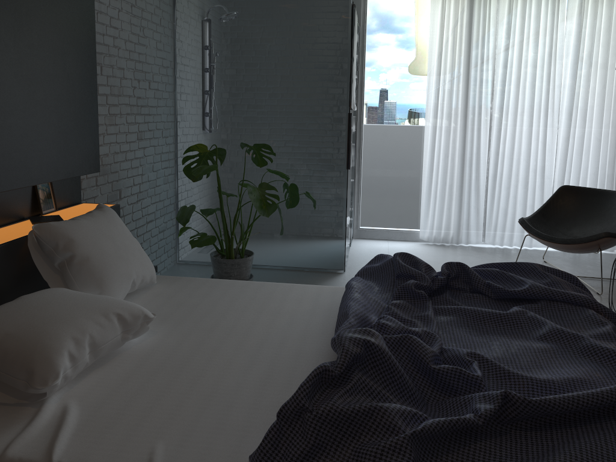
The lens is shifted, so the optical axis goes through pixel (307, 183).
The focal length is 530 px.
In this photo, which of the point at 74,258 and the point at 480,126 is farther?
the point at 480,126

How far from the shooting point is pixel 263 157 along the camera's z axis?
167 inches

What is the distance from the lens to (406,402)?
55.3 inches

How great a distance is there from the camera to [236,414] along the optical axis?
147 centimetres

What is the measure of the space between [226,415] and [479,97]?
4.26 metres

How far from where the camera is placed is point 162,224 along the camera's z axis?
4107 millimetres

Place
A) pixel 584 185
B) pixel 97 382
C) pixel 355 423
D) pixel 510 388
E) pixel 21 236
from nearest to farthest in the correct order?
pixel 355 423
pixel 510 388
pixel 97 382
pixel 21 236
pixel 584 185

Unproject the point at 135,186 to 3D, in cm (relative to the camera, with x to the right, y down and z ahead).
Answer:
(-118, 2, 362)

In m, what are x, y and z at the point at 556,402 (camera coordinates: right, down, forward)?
(0.61, 0.54, 1.30)

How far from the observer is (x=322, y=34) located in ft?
13.3

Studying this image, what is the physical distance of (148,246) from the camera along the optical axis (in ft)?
12.7

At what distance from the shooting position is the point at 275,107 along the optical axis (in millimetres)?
4165

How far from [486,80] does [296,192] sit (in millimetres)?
2324

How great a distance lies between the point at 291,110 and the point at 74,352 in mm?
2838

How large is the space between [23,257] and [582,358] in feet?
6.55

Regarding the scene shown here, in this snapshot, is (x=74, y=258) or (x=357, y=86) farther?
(x=357, y=86)

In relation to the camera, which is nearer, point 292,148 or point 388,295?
point 388,295

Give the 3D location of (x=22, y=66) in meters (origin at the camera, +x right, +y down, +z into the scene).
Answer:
(-1.16, -0.48, 2.16)

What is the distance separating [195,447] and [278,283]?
1.29m

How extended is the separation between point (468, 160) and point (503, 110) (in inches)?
22.7

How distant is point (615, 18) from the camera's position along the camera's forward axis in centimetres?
481

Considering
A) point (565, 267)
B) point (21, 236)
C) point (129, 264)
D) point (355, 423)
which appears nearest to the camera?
point (355, 423)

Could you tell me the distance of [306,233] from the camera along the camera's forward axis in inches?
168
